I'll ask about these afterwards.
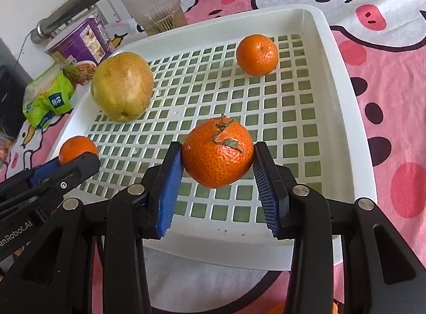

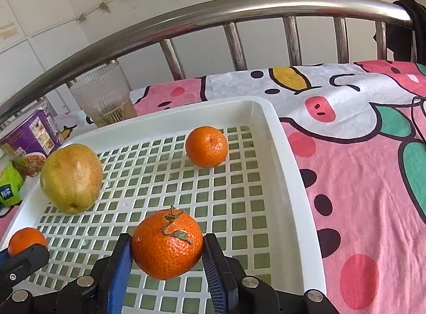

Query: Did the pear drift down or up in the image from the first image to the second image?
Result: down
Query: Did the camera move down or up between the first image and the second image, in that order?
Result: up
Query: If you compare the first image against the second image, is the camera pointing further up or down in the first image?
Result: down
